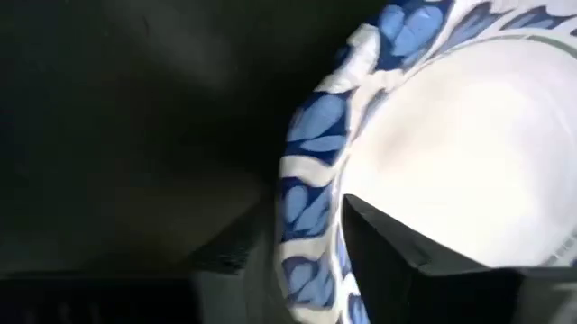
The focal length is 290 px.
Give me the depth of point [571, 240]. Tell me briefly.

Roughly 14.8 cm from the viewpoint.

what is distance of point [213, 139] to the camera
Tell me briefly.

13.1 cm or so.

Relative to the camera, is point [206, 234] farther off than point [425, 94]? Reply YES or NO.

YES

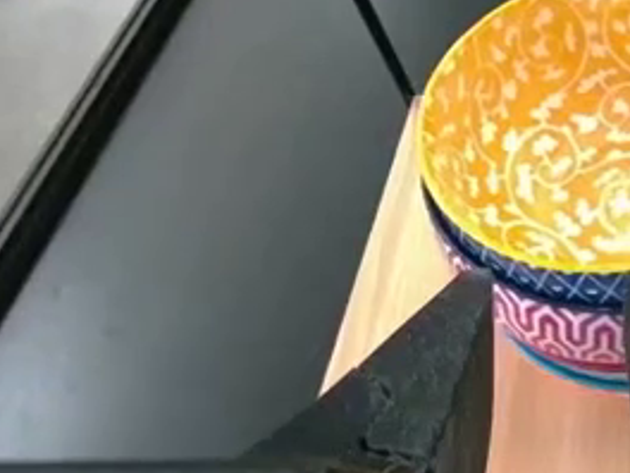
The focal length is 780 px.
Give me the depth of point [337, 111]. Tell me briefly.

Roughly 52.1 cm from the viewpoint.

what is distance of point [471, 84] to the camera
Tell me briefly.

25.3 cm or so.

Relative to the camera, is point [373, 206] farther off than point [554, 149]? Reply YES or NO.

YES

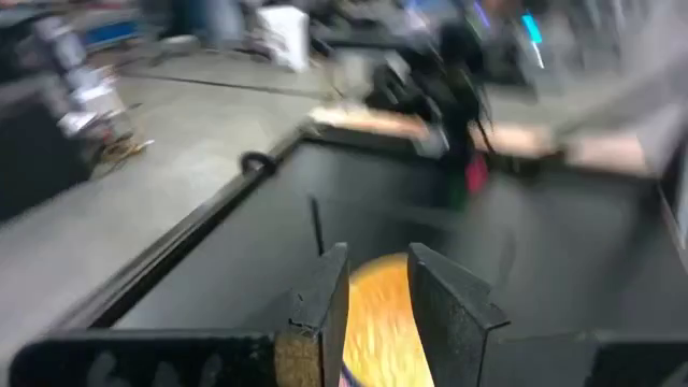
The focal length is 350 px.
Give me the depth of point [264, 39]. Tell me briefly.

Roughly 458.4 cm from the viewpoint.

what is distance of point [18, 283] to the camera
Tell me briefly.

183.2 cm or so.

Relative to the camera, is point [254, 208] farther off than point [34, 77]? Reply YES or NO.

NO

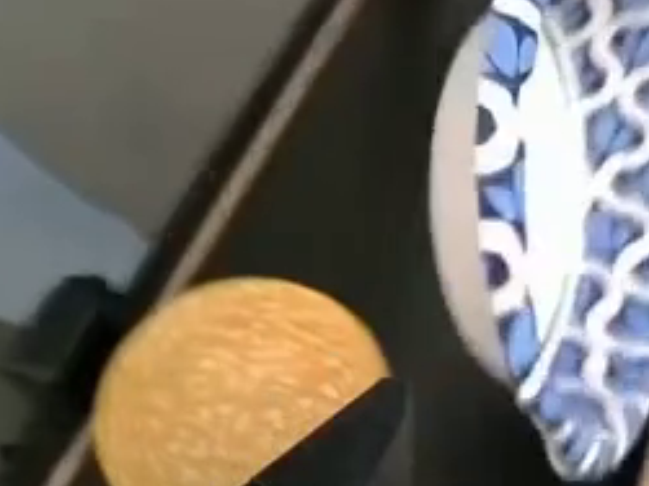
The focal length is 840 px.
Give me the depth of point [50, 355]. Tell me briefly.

Roughly 38.5 cm from the viewpoint.

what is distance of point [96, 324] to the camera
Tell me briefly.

39.8 cm or so.

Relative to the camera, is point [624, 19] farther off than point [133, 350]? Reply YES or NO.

NO

